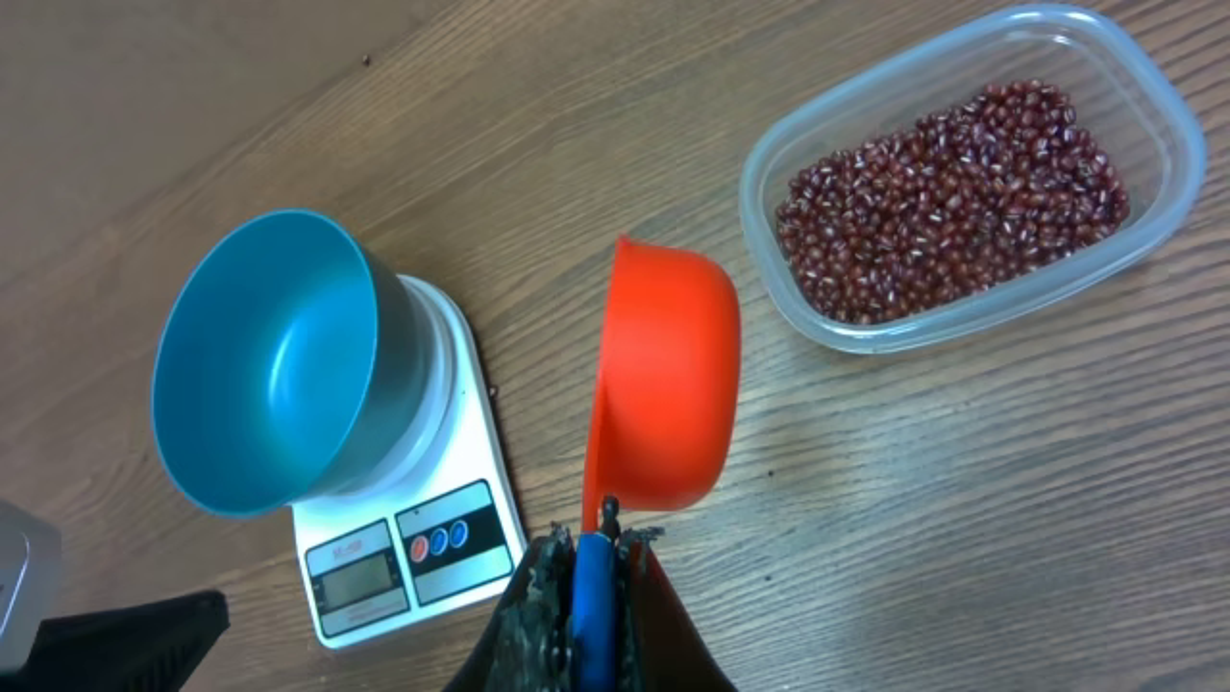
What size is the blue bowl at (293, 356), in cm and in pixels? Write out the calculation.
Real size: about 16.8 cm
Edge pixels: (179, 486), (378, 261)
Size in pixels = sqrt((378 - 179)^2 + (486 - 261)^2) = 300 px
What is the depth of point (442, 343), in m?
0.372
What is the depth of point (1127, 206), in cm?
25.2
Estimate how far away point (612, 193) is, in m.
0.396
